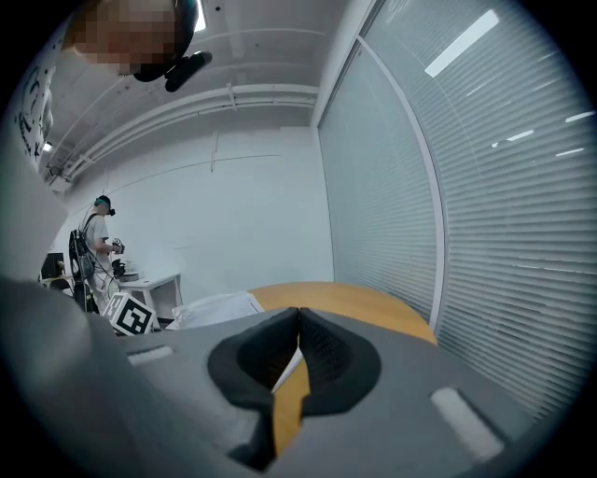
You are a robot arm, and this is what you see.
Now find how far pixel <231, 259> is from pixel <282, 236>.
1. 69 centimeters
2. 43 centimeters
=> 1
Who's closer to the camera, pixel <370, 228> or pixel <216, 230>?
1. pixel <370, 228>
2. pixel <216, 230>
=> 1
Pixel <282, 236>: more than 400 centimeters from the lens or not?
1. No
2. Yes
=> 1
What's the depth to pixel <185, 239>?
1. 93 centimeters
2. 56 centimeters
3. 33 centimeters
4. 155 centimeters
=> 4
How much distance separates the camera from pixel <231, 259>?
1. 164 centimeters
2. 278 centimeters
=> 1
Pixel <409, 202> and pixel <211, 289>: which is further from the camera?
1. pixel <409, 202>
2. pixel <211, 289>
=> 2
